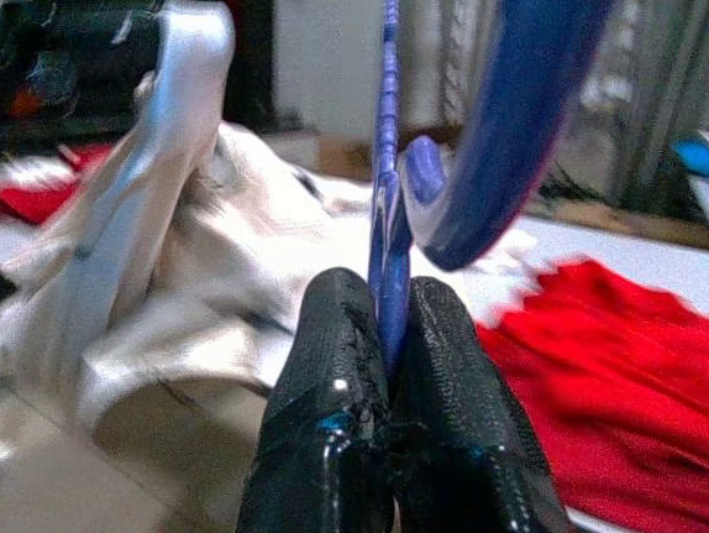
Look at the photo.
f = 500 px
In the comparison between the point at (566, 281) and the point at (460, 328), the closer to the camera is the point at (460, 328).
In this image, the depth of the point at (287, 377) is roughly seven centimetres.
Of the point at (654, 487) and the point at (22, 332), the camera is closer to the point at (654, 487).
The estimated depth of the point at (519, 244) from the camera is sixty-six centimetres.
Seen from the camera, the point at (553, 314) lies at a depth of forty-five centimetres.
Straight-line distance, the point at (22, 332) to the point at (566, 281): fifty centimetres.
